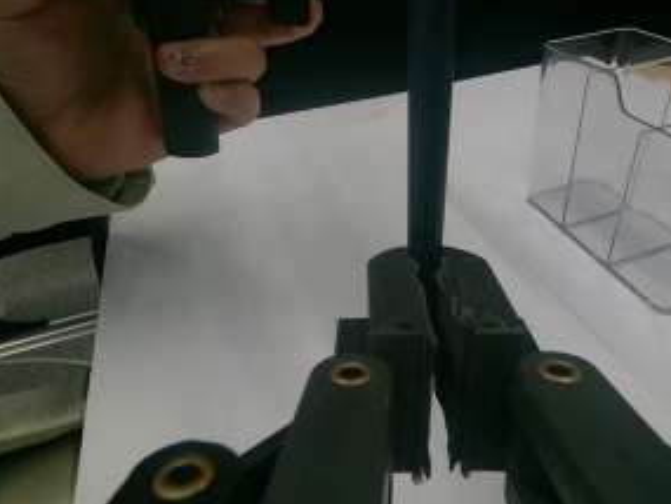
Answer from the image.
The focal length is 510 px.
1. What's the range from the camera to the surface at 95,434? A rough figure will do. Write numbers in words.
twenty-three centimetres
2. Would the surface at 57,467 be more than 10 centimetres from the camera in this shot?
yep
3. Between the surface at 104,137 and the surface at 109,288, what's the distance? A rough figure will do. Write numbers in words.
ten centimetres
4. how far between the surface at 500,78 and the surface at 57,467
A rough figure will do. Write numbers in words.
forty-nine centimetres
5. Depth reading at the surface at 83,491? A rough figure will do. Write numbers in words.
twenty-one centimetres
